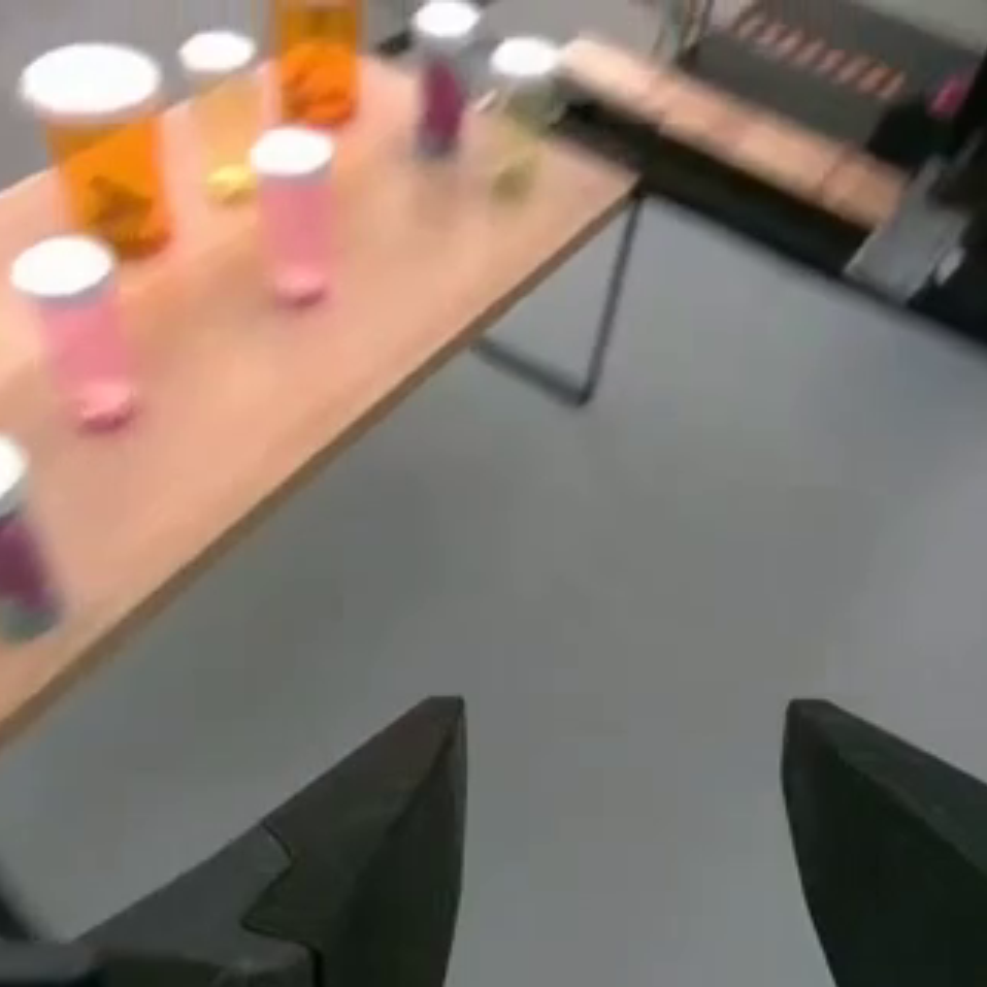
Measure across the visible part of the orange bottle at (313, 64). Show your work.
Actual size ~ 3.8 cm
Opposite edges: (273, 64), (357, 64)
Size in pixels = 357 - 273 = 84 px
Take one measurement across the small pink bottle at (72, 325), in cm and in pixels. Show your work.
Actual size ~ 6.4 cm
Opposite edges: (58, 240), (91, 429)
Size in pixels = sqrt((91 - 58)**2 + (429 - 240)**2) = 192 px
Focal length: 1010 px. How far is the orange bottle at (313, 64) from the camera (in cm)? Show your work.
Distance from the camera = focal length * actual size / size in pixels = 1010 * 3.8 / 84 = 45.7 cm
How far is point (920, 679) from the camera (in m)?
0.510
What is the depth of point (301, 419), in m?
0.362
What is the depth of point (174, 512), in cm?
33.0
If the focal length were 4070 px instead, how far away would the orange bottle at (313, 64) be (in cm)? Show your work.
Distance from the camera = focal length * actual size / size in pixels = 4070 * 3.8 / 84 = 184.1 cm
